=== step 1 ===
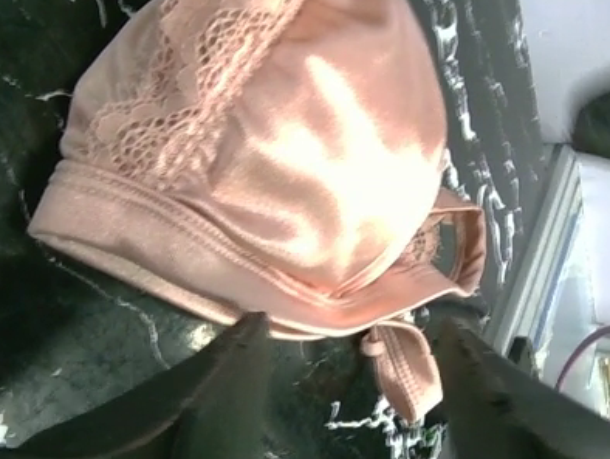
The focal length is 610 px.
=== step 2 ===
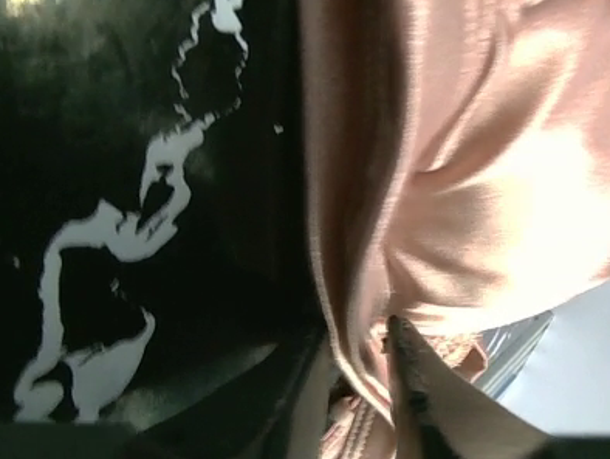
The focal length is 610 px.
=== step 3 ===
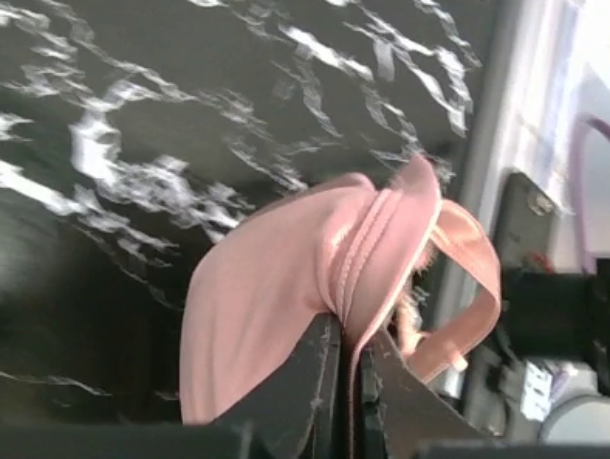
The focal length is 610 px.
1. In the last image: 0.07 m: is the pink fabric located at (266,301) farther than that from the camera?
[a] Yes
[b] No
[a] Yes
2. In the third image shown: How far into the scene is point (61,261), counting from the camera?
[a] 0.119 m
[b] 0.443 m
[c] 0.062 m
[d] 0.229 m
[d] 0.229 m
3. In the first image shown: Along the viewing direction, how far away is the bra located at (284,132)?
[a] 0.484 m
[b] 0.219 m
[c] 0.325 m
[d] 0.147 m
[d] 0.147 m
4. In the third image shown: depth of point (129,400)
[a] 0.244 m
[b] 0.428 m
[a] 0.244 m
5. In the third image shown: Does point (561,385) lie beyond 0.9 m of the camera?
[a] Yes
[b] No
[b] No
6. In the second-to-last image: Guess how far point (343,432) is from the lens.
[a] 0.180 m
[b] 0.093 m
[a] 0.180 m
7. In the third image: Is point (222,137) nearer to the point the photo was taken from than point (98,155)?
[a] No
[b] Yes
[a] No
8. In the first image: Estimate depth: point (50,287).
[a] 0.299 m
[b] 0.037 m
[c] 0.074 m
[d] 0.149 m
[d] 0.149 m
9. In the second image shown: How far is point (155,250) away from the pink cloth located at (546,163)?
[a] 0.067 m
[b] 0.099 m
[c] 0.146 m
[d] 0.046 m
[a] 0.067 m
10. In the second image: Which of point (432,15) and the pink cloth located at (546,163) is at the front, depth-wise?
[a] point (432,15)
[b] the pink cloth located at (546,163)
[a] point (432,15)
